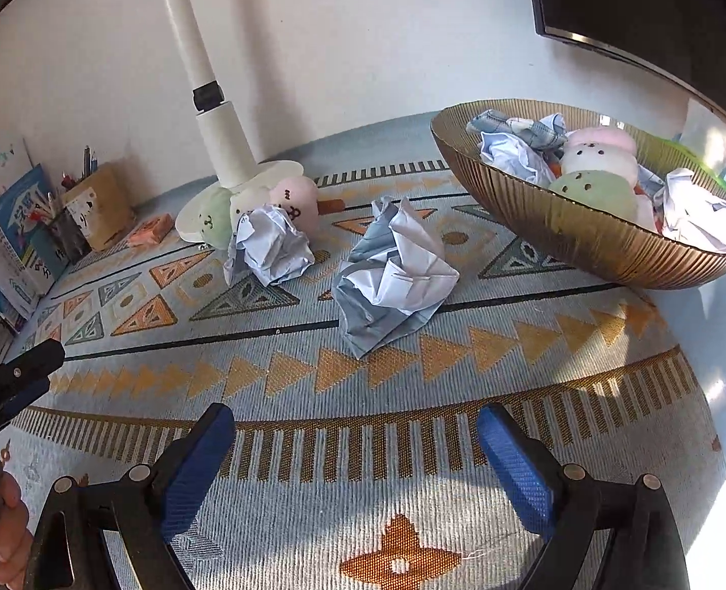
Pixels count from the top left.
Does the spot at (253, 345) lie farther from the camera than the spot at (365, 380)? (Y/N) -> Y.
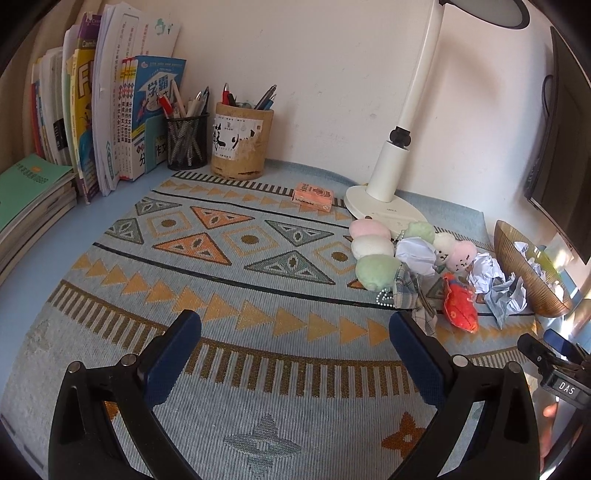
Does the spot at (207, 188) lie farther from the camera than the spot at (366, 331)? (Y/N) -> Y.
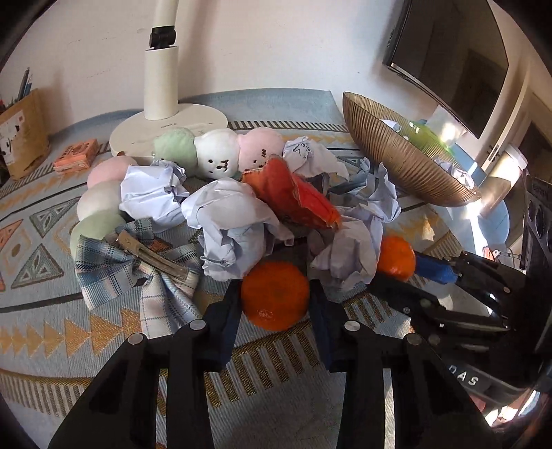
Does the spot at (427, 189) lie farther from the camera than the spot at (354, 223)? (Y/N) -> Y.
